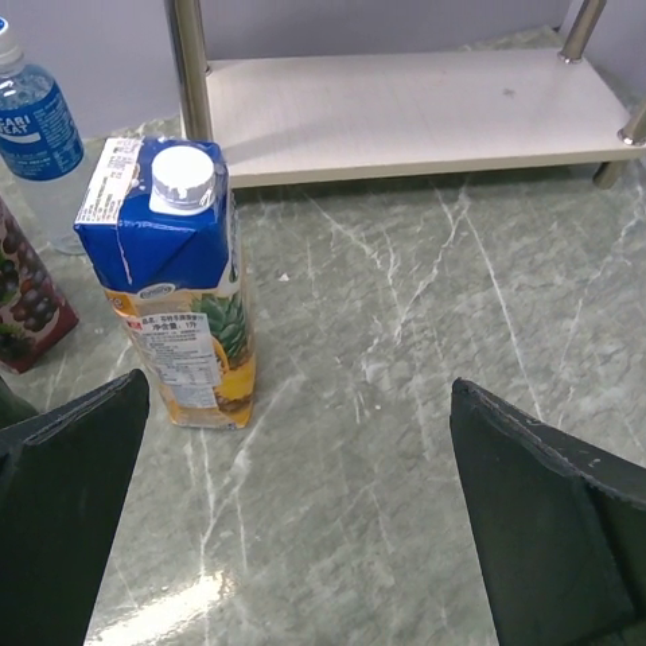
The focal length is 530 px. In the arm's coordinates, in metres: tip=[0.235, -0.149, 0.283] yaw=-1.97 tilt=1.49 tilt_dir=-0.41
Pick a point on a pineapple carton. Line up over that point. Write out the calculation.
Pineapple carton: at (156, 228)
Spot straight below the gripper: (282, 572)
Offset right in the image ≈ -0.067 m
Offset up in the image ≈ 0.104 m
Image right, in the arm's axes = (cos(yaw), sin(yaw)) = (cos(-1.97), sin(-1.97)) = (-0.389, -0.921)
Image up, in the arm's axes = (-sin(yaw), cos(yaw)) = (0.921, -0.389)
Move = offset right × image right + offset up × image up = -0.067 × (-0.389, -0.921) + 0.104 × (0.921, -0.389) = (0.122, 0.021) m
Target = tip + move = (0.235, -0.149) + (0.122, 0.021) = (0.357, -0.128) m
Length of the move = √(0.122² + 0.021²) = 0.124 m
Lined up before the move (within 0.02 m)? 0.124 ≥ 0.02, so no
